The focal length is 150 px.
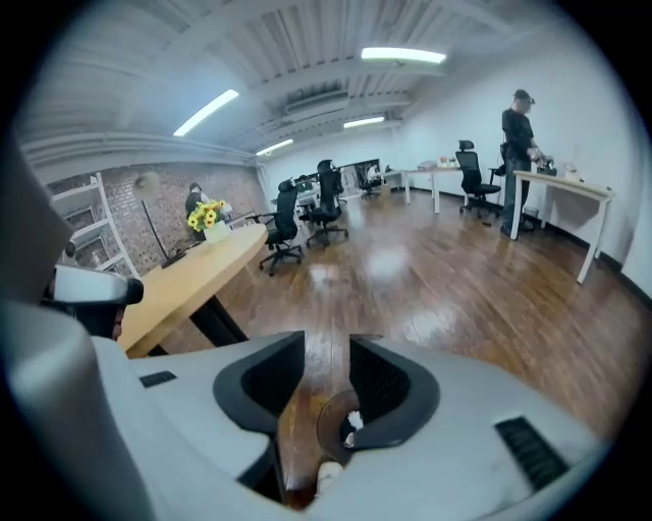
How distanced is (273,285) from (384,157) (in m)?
5.27

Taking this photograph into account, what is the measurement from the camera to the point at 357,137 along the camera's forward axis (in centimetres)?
420.1

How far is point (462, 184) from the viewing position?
1.88 m

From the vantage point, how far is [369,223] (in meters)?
2.58

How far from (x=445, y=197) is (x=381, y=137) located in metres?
2.97

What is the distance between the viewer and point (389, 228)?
2152 millimetres

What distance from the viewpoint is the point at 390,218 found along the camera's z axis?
255.7cm

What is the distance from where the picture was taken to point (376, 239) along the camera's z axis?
1.93 meters

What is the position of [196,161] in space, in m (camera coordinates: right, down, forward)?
(-3.002, -2.217, 2.525)

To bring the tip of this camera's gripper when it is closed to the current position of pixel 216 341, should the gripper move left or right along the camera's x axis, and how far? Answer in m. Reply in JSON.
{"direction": "left", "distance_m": 0.392}

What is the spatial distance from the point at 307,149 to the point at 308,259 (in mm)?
4419

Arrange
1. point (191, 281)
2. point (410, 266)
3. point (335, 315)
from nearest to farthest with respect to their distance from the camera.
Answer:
point (191, 281), point (335, 315), point (410, 266)

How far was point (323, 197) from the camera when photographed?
195.6 centimetres

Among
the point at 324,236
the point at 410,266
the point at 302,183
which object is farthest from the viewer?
the point at 302,183

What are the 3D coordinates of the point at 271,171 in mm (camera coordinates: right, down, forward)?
(-1954, -3037, 4809)

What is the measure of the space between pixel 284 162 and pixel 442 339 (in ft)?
19.13

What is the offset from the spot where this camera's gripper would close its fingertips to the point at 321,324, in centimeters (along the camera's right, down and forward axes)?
(-3.2, 39.7, 88.6)

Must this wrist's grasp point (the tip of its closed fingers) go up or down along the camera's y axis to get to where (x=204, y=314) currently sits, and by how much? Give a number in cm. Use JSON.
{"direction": "down", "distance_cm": 13.8}

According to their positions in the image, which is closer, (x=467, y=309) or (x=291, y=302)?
(x=467, y=309)

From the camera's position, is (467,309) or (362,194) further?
(362,194)

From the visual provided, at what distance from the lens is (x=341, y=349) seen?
78.7 cm

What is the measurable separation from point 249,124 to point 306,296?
4.39 meters

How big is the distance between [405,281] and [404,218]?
1659 mm

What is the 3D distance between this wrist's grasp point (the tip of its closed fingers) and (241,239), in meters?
0.45

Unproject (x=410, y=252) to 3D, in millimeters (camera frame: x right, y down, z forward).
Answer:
(841, -50, 1450)

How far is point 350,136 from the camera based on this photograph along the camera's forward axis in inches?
165.29
